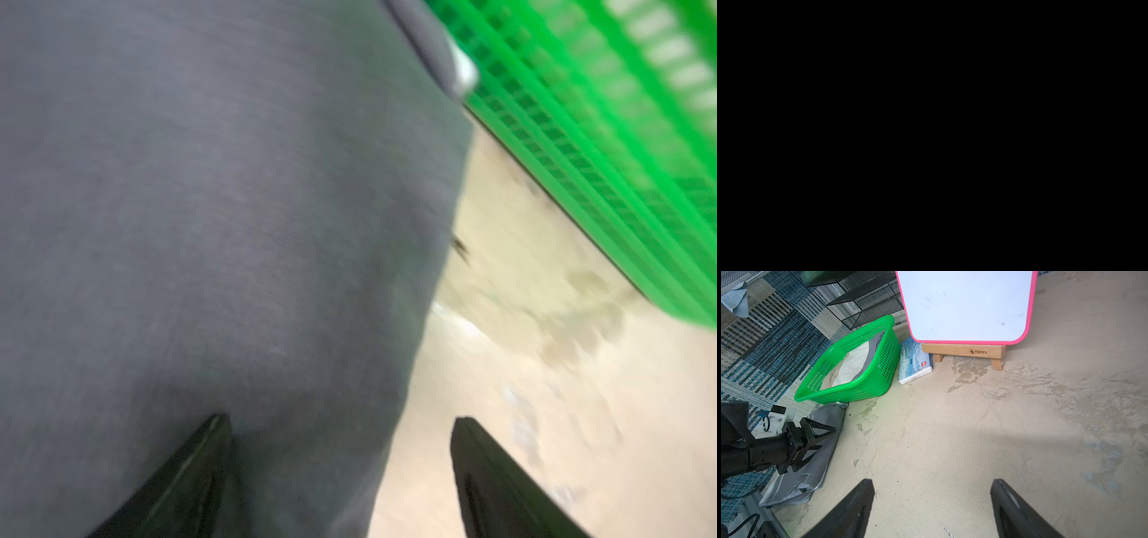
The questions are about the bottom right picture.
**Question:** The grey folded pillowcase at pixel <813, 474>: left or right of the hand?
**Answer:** Left.

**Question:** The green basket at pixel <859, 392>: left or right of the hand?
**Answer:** Left.

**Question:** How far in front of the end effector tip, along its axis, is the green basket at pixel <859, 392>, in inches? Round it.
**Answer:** 12 in.

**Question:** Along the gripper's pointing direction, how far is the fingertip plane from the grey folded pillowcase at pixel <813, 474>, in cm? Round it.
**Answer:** 19 cm.

